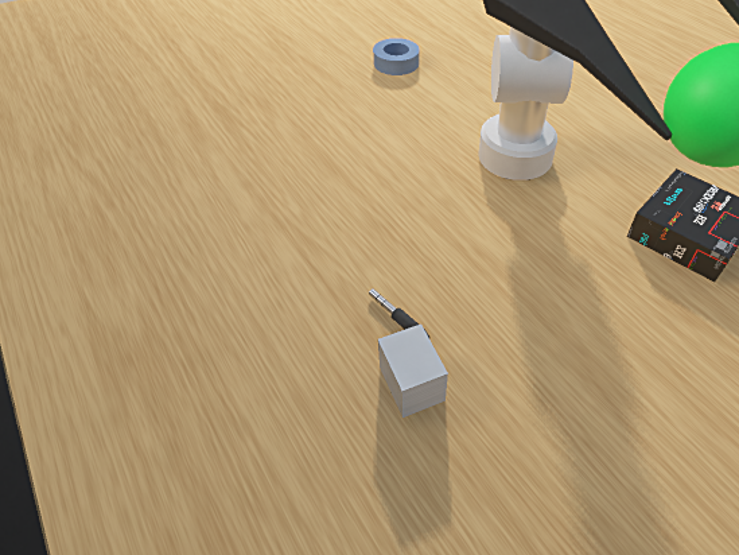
For the block located at (412, 369) versus the ball located at (731, 104), the deeper object is the block.
Comparing how far the surface at (549, 140) and the surface at (522, 360) are from the camera, the farther is the surface at (549, 140).
The box located at (693, 224) has a depth from the camera of 455mm.
